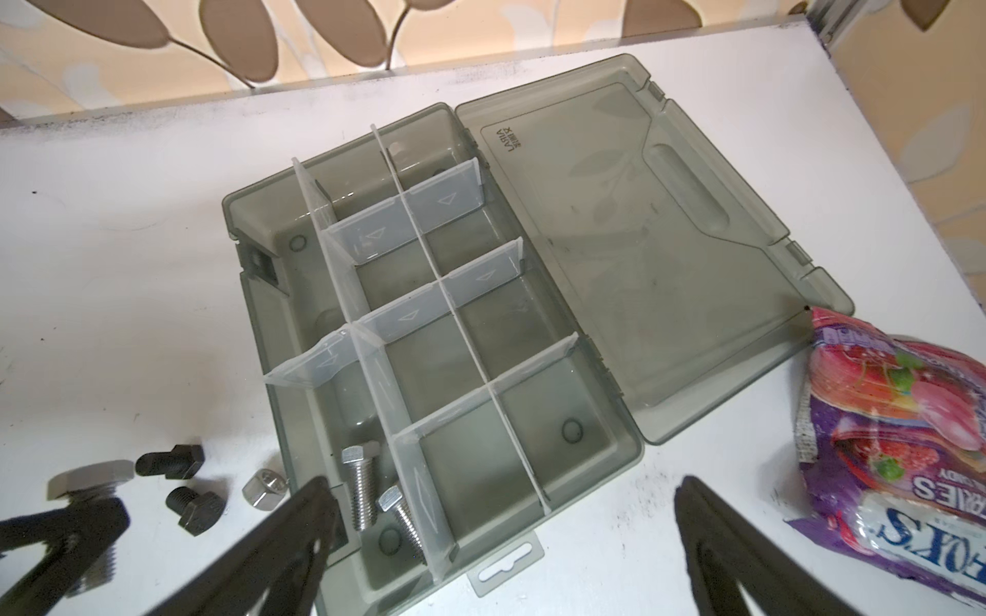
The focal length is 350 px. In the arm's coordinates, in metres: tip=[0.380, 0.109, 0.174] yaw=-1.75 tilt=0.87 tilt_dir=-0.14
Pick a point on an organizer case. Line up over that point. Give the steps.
Organizer case: pixel (533, 314)
Where the gripper would land: (511, 472)
Gap right in the image ~ 0.019 m
Gap up in the image ~ 0.108 m
Image right, in the arm's axes = (cos(yaw), sin(yaw)) = (cos(-1.75), sin(-1.75)) = (-0.178, -0.984)
Image up, in the arm's axes = (-sin(yaw), cos(yaw)) = (0.984, -0.178)
Move = gap right * image right + gap up * image up = 0.019 * (-0.178, -0.984) + 0.108 * (0.984, -0.178) = (0.103, -0.038) m
Target = tip + move = (0.380, 0.109) + (0.103, -0.038) = (0.483, 0.071) m
Length of the move = sqrt(0.103**2 + (-0.038)**2) = 0.110 m
Lined up before moving (within 0.02 m)? 0.110 >= 0.02, so no
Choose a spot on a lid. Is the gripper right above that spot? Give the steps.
Lid: pixel (666, 240)
Where the gripper would land: (511, 472)
Gap right in the image ~ 0.136 m
Gap up in the image ~ 0.169 m
Image right, in the arm's axes = (cos(yaw), sin(yaw)) = (cos(-1.75), sin(-1.75)) = (-0.178, -0.984)
Image up, in the arm's axes = (-sin(yaw), cos(yaw)) = (0.984, -0.178)
Move = gap right * image right + gap up * image up = 0.136 * (-0.178, -0.984) + 0.169 * (0.984, -0.178) = (0.142, -0.164) m
Target = tip + move = (0.380, 0.109) + (0.142, -0.164) = (0.522, -0.055) m
Length of the move = sqrt(0.142**2 + (-0.164)**2) = 0.217 m
Lined up (within 0.02 m)? 0.217 >= 0.02, so no
